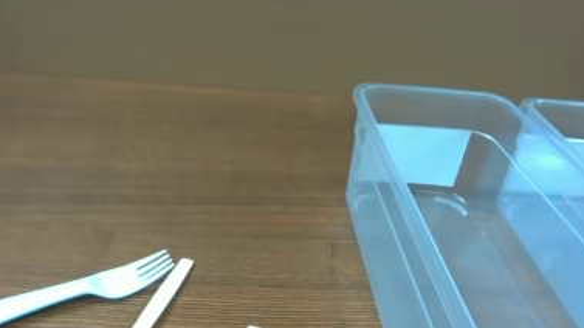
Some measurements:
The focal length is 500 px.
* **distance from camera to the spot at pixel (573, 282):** 344 millimetres
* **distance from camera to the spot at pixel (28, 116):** 501 millimetres
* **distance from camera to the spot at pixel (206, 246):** 367 millimetres
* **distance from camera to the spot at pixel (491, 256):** 399 millimetres
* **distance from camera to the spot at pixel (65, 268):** 330 millimetres
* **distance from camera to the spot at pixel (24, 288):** 310 millimetres
